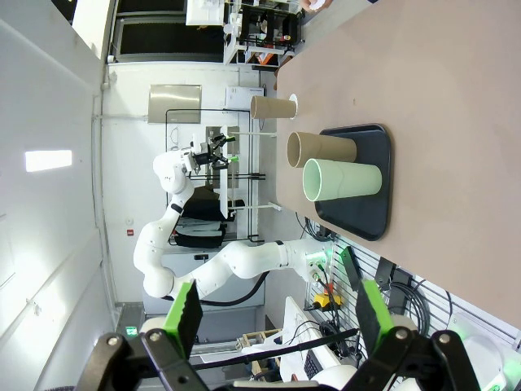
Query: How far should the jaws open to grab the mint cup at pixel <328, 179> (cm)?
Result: My estimate is 7.2 centimeters.
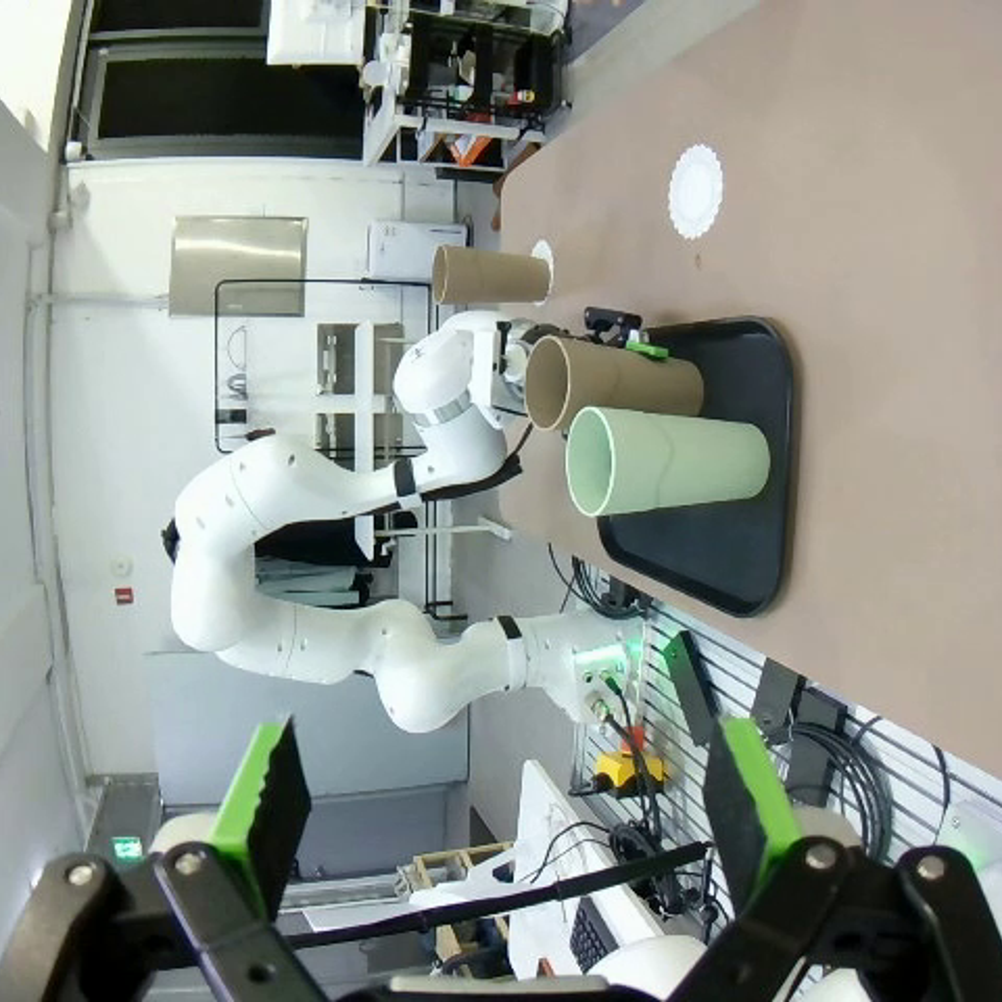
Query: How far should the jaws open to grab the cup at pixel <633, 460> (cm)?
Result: My estimate is 7.2 centimeters.
